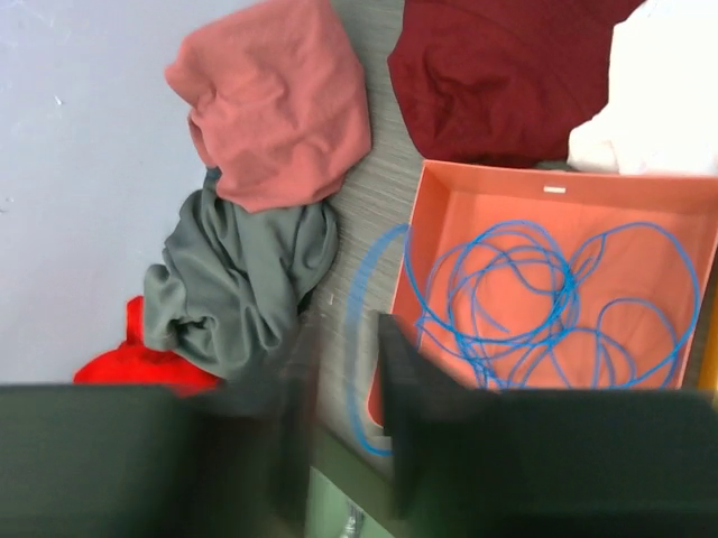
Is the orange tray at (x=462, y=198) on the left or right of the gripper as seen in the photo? Right.
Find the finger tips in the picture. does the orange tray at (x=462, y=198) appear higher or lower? Higher.
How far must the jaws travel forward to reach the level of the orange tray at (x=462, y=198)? 7.9 inches.
